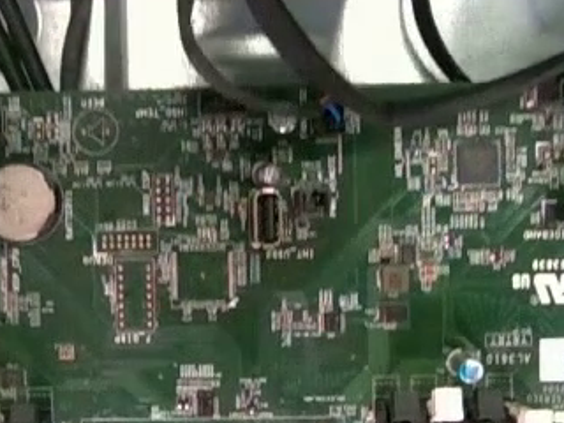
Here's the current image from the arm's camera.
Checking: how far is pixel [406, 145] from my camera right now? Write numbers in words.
Twenty centimetres.

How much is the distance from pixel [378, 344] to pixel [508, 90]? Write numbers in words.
Seven centimetres.

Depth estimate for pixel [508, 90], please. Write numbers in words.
Nineteen centimetres.

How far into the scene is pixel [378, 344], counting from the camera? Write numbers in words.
Nineteen centimetres.

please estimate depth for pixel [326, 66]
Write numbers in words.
Fifteen centimetres.

